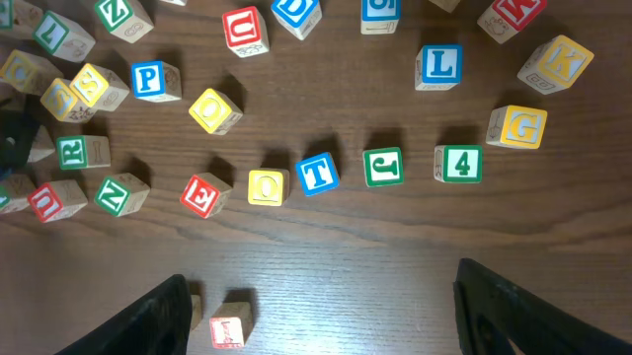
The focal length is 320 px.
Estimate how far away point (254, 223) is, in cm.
31.3
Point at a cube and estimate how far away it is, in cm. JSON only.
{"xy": [516, 122], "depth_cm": 24.9}
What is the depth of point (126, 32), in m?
0.296
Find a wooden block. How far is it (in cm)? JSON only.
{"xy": [60, 35], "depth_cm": 29.0}
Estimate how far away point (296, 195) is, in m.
0.306
